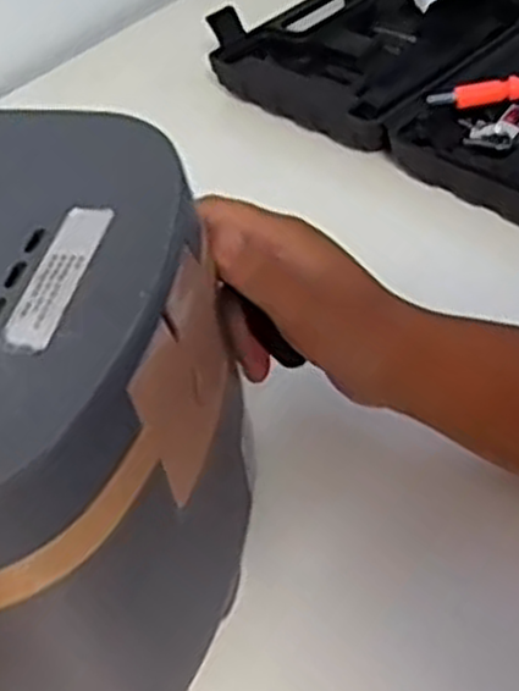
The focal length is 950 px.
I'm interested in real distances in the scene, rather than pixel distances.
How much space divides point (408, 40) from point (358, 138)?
13.9 centimetres

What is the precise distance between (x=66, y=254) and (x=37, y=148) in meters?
0.06

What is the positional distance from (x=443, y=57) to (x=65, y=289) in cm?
48.9

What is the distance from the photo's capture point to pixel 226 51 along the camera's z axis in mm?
684

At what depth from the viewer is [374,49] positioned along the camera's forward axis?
2.280 ft

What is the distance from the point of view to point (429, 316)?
40.2 centimetres

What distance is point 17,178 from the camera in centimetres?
32.9

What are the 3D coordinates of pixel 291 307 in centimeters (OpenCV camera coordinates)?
(1.3, -1.6, 37.0)

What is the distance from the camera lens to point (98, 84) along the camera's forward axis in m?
0.72

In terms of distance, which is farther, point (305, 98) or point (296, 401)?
point (305, 98)

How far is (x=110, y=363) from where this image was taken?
26.8 cm

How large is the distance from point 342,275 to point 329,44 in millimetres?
363

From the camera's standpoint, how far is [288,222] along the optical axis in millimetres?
411

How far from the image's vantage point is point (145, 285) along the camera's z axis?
0.28 meters

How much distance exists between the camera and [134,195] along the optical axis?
12.17 inches

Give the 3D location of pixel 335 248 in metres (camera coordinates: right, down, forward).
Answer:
(0.033, -0.043, 0.411)

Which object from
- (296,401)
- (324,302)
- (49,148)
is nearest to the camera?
(49,148)

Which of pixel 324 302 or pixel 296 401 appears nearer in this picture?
pixel 324 302

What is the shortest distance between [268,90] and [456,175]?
174 millimetres

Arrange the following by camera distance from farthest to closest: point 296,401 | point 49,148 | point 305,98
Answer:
point 305,98, point 296,401, point 49,148

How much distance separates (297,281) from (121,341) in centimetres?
12.2

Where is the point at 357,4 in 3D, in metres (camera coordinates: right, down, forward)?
(0.080, -0.279, 0.742)
